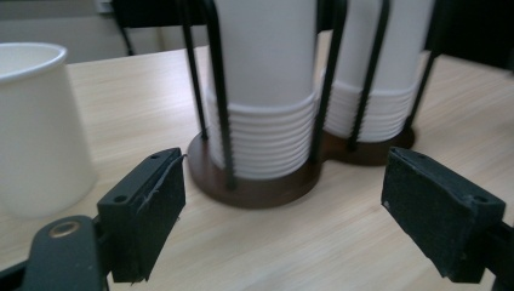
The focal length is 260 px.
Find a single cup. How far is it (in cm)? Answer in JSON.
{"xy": [36, 127], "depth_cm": 13.8}
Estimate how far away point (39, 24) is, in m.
1.117
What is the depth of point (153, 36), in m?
1.372
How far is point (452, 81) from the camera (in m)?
0.360
